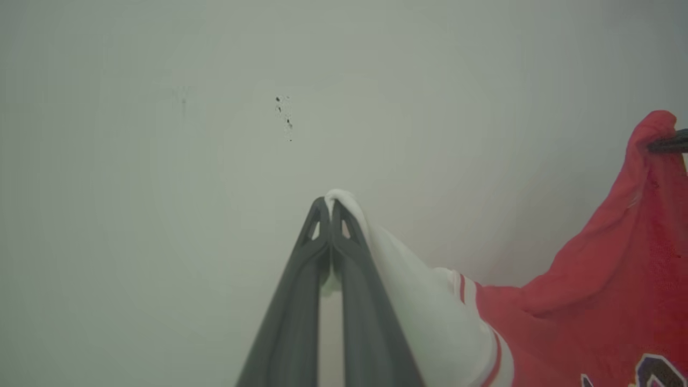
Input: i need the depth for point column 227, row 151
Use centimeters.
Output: 36 cm
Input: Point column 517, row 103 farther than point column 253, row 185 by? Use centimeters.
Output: 8 cm
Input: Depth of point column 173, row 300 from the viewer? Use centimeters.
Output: 37 cm
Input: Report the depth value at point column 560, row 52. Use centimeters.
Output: 43 cm
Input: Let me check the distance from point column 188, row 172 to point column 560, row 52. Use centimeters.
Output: 62 cm
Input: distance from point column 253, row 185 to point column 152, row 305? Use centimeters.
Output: 22 cm
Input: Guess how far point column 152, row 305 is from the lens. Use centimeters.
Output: 36 cm
